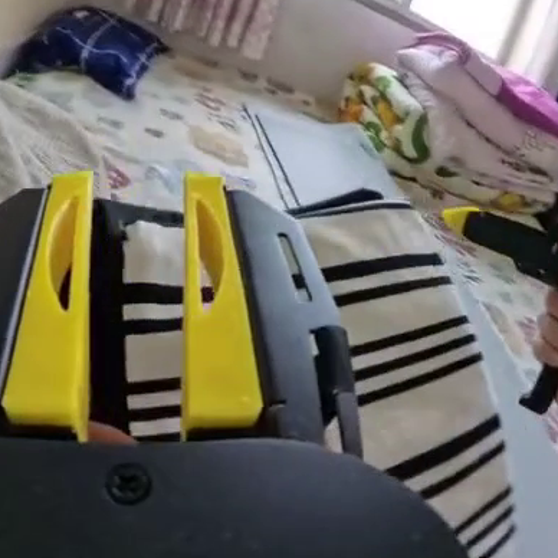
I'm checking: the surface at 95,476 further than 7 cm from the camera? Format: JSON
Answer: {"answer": false}
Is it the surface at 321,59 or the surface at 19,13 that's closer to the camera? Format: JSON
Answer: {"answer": "surface at 19,13"}
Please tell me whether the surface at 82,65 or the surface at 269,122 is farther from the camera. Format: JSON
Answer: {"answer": "surface at 269,122"}
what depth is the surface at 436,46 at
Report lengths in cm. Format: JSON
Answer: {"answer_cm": 149.5}
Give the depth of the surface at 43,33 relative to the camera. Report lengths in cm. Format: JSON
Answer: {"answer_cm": 99.8}
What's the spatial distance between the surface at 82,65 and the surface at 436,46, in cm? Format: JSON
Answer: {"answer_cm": 141.6}
